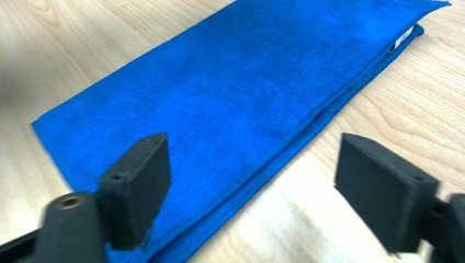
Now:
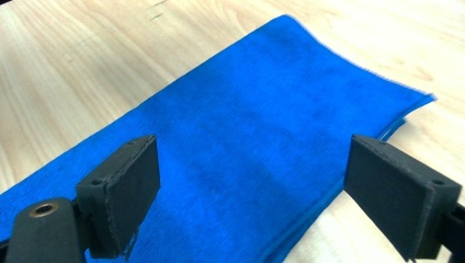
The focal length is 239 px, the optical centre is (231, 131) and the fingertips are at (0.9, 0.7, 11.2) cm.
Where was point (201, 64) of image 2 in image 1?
[236, 0]
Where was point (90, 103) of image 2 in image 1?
[147, 33]
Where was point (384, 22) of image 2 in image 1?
out of view
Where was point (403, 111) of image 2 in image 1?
[415, 17]
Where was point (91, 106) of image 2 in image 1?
[149, 35]
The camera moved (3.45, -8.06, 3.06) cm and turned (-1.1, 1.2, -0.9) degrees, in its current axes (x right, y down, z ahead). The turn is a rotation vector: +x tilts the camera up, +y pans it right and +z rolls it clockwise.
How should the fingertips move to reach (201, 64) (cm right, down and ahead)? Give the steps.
Same point in image 1: (236, 0)
Lens distortion: small
Without the rotation = (236, 0) rotated by (1.1, -1.2, 0.9) degrees = (233, -6)
Disparity in y = -6 - 64 = -70 px
Pixels from centre = -6 - 131 = -137 px
Depth = (focal length × move down - pixels from centre × move ahead) / disparity = (239 × (-8.06) - (-137) × 3.06) / (-70) = (-1926.34 - (-419.22)) / (-70) = -1507.12 / (-70) = 21.5 cm
Right of the camera = (x - centre x) × depth / focal length = (201 - 231) × 21.5 / 239 = -2.7 cm
Down from the camera = (y - centre y) × depth / focal length = (64 - 131) × 21.5 / 239 = -6.0 cm
From the fingertips = (right, down, depth) - fingertips = (-2.7, -6.0, 21.5) - (0.9, 0.7, 11.2) = (-3.6, -6.7, 10.3) cm
If I closed now, would that point be between the fingertips? no
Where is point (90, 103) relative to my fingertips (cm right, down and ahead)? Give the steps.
Same point in image 1: (147, 33)
Lens distortion: small
Without the rotation = (147, 33) rotated by (1.1, -1.2, 0.9) degrees = (142, 25)
Disparity in y = 25 - 103 = -78 px
Pixels from centre = 25 - 131 = -106 px
Depth = (focal length × move down - pixels from centre × move ahead) / disparity = (239 × (-8.06) - (-106) × 3.06) / (-78) = (-1926.34 - (-324.36)) / (-78) = -1601.98 / (-78) = 20.5 cm
Right of the camera = (x - centre x) × depth / focal length = (90 - 231) × 20.5 / 239 = -12.1 cm
Down from the camera = (y - centre y) × depth / focal length = (103 - 131) × 20.5 / 239 = -2.4 cm
From the fingertips = (right, down, depth) - fingertips = (-12.1, -2.4, 20.5) - (0.9, 0.7, 11.2) = (-13.0, -3.1, 9.3) cm
If I closed now, would that point be between the fingertips? no
